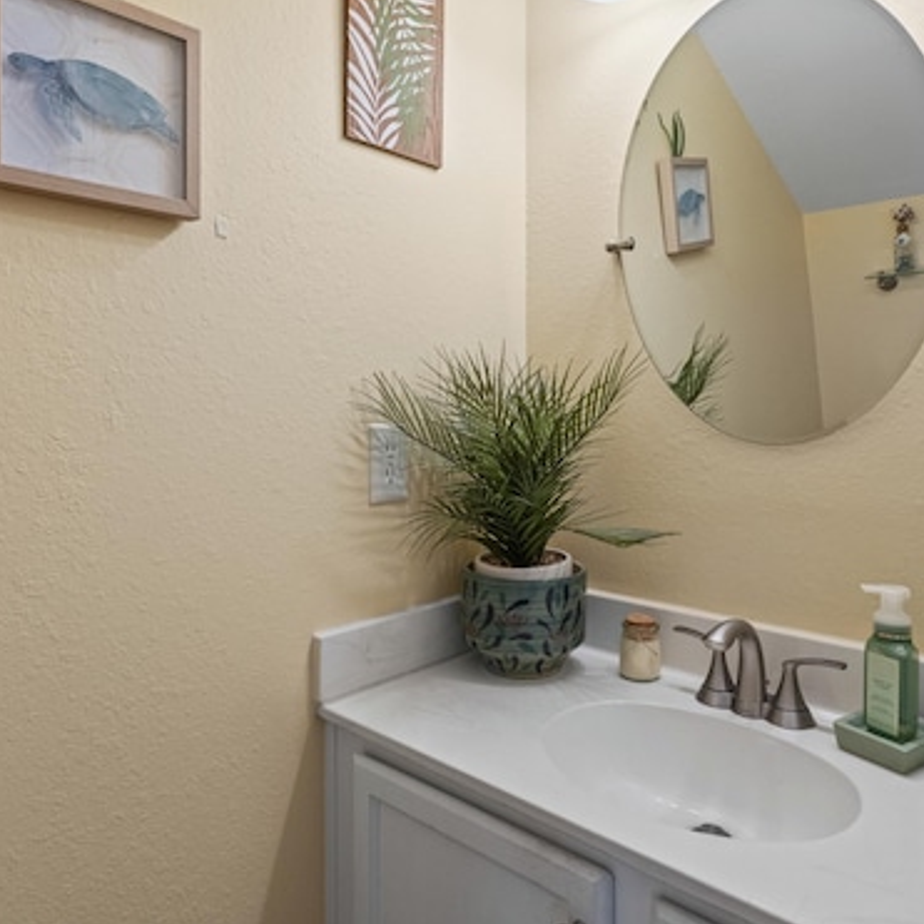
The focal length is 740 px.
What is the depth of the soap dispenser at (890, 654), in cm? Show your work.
Edge pixels: (891, 584), (891, 739)
Physical size ≈ 17.8 cm
Apparent size = 739 - 584 = 155 px
Depth = focal length · physical size / apparent size = 740 · 17.8 / 155 = 85.0 cm
